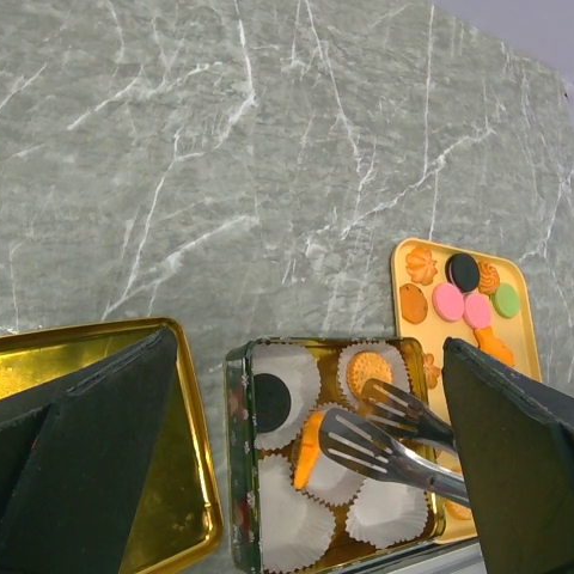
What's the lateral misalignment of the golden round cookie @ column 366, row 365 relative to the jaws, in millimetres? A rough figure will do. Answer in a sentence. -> In the left-right direction, the golden round cookie @ column 366, row 365 is displaced from the claw by 42 millimetres right.
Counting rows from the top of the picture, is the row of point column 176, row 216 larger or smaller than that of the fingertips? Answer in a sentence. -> The row number is smaller for point column 176, row 216.
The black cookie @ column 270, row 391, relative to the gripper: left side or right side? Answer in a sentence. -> To center on the black cookie @ column 270, row 391, the arm must translate left.
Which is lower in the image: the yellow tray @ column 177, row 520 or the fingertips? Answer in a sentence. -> In the image, the yellow tray @ column 177, row 520 appears lower than the fingertips.
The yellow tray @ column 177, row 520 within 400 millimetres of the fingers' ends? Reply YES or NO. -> YES
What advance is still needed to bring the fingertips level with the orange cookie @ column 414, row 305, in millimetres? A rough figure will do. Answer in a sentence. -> Measured along the approach axis, the fingertips are short of the orange cookie @ column 414, row 305 by 226 millimetres.
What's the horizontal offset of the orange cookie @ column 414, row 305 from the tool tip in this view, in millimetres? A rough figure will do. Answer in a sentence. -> To be in line with the orange cookie @ column 414, row 305, the fingertips should slide 97 millimetres right.
